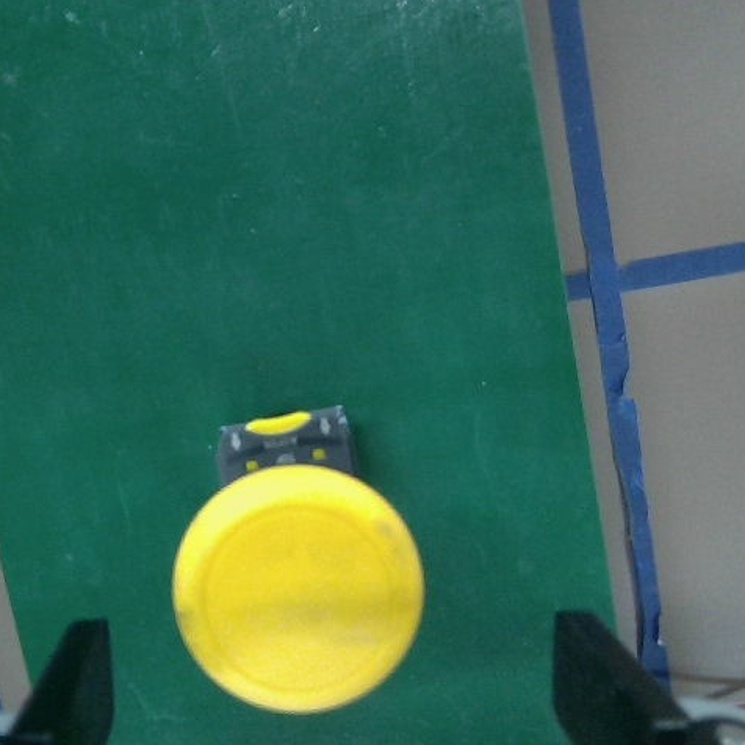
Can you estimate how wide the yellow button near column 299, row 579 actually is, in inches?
I'd say 2.0 in.
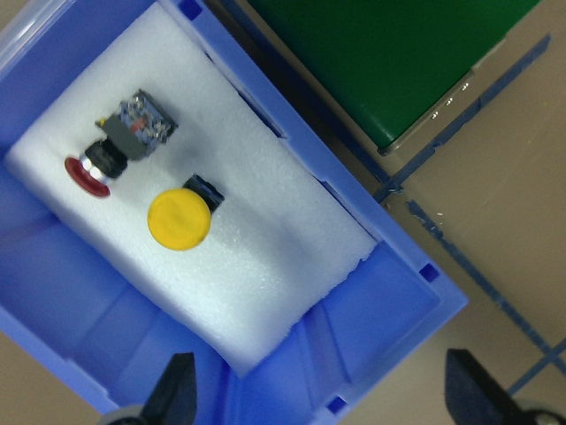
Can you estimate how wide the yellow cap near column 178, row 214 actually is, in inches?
I'd say 1.5 in.
